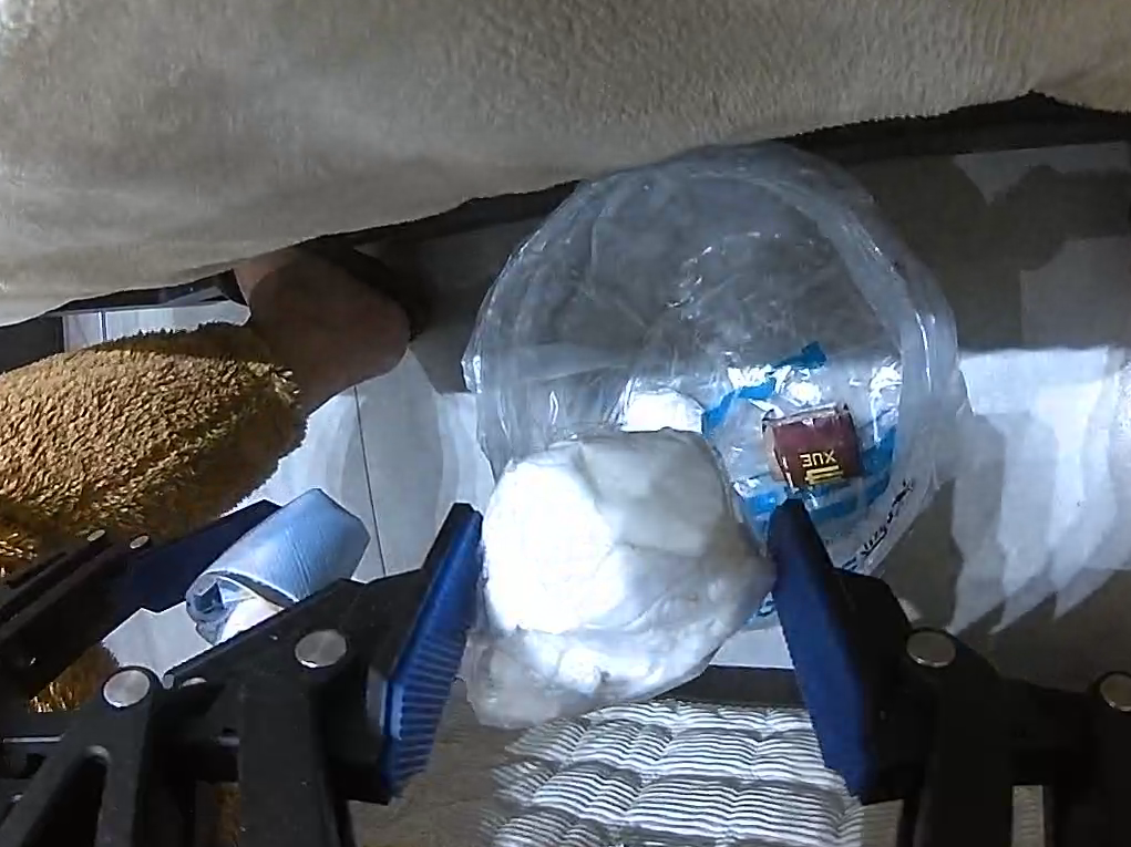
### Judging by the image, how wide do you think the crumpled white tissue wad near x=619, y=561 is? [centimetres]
~4.6 centimetres.

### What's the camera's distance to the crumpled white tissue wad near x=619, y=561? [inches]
~3.9 inches.

